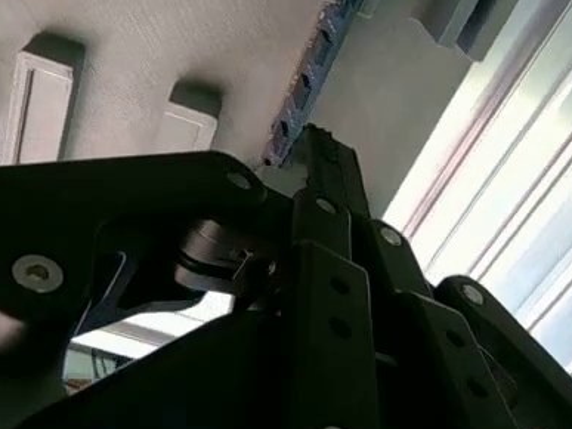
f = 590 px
Where along the depth axis is the ram at (327,37), counting from the camera in mm?
around 172 mm
I'd like the distance from the camera to pixel (386,261). [mm]
around 120 mm
If you measured straight from the ram at (327,37) to pixel (324,253) with a ruler, what would you get in mm?
around 90 mm
Along the viewing direction, how far away is pixel (349,326) in mm?
around 89 mm
Report the depth difference of pixel (492,2) with respect to pixel (99,295). [mm]
around 62 mm
distance from camera to pixel (110,213) in mm?
around 93 mm
